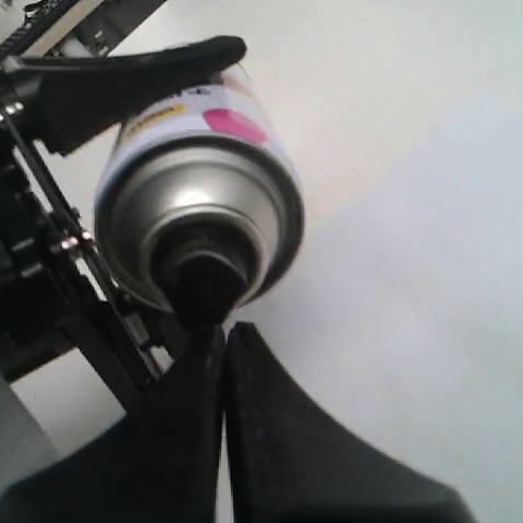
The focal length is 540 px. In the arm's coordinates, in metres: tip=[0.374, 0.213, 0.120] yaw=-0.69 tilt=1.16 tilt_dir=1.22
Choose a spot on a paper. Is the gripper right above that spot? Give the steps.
Paper: at (416, 316)
Spot straight below the gripper: (431, 513)
Gap right in the image ≈ 0.013 m (measured in the arm's xy plane; from this camera angle, the point appears left of the landing spot)
Gap up in the image ≈ 0.083 m
Image right, in the arm's axes = (cos(yaw), sin(yaw)) = (cos(-0.69), sin(-0.69)) = (0.771, -0.637)
Image up, in the arm's axes = (-sin(yaw), cos(yaw)) = (0.637, 0.771)
Move = gap right × image right + gap up × image up = 0.013 × (0.771, -0.637) + 0.083 × (0.637, 0.771) = (0.063, 0.056) m
New position = tip + move = (0.374, 0.213) + (0.063, 0.056) = (0.437, 0.269) m
Distance to move = √(0.063² + 0.056²) = 0.084 m
Lined up (within 0.02 m)? 0.084 ≥ 0.02, so no
